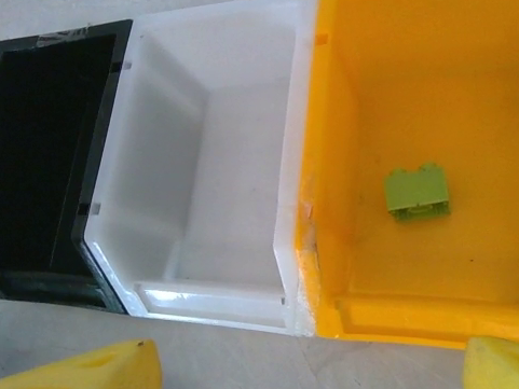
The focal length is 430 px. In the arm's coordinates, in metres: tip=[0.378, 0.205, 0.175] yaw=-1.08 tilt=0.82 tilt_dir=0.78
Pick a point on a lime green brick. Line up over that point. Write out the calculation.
Lime green brick: pixel (418, 191)
Where the gripper would land: (393, 348)
Gap right in the image ≈ 0.023 m
Gap up in the image ≈ 0.081 m
Image right, in the arm's axes = (cos(yaw), sin(yaw)) = (cos(-1.08), sin(-1.08)) = (0.471, -0.882)
Image up, in the arm's axes = (-sin(yaw), cos(yaw)) = (0.882, 0.471)
Move = gap right × image right + gap up × image up = 0.023 × (0.471, -0.882) + 0.081 × (0.882, 0.471) = (0.082, 0.018) m
Goal = tip + move = (0.378, 0.205) + (0.082, 0.018) = (0.460, 0.223) m
Length of the move = √(0.082² + 0.018²) = 0.084 m
Lined up before the move (within 0.02 m)? 0.084 ≥ 0.02, so no
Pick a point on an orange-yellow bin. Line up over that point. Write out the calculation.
Orange-yellow bin: pixel (438, 38)
Where the gripper would land: (393, 348)
Gap right in the image ≈ 0.043 m
Gap up in the image ≈ 0.167 m
Image right, in the arm's axes = (cos(yaw), sin(yaw)) = (cos(-1.08), sin(-1.08)) = (0.471, -0.882)
Image up, in the arm's axes = (-sin(yaw), cos(yaw)) = (0.882, 0.471)
Move = gap right × image right + gap up × image up = 0.043 × (0.471, -0.882) + 0.167 × (0.882, 0.471) = (0.168, 0.041) m
Goal = tip + move = (0.378, 0.205) + (0.168, 0.041) = (0.546, 0.246) m
Length of the move = √(0.168² + 0.041²) = 0.173 m
Lined up before the move (within 0.02 m)? 0.173 ≥ 0.02, so no
